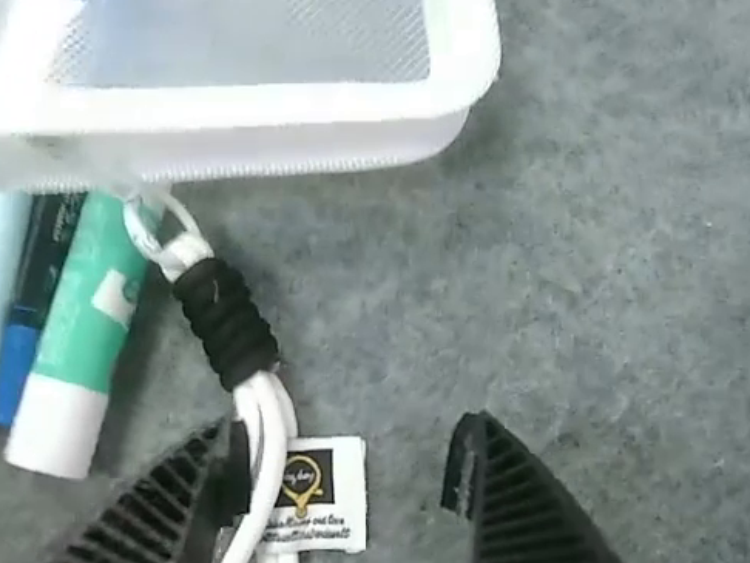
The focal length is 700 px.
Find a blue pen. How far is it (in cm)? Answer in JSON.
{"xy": [3, 216], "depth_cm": 17.0}
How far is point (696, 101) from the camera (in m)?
0.187
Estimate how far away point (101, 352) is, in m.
0.166
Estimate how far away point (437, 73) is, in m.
0.166
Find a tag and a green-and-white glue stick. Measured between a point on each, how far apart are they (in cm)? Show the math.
Tag: pixel (318, 515), depth ≈ 17.5 cm
Green-and-white glue stick: pixel (54, 432), depth ≈ 16.1 cm
Offset in the image plane ≈ 6.5 cm
Depth offset = 17.5 − 16.1 = 1.4 cm
Straight-line distance = √(offset in the image plane² + depth offset²) = √(6.5² + 1.4²) = 6.6 cm
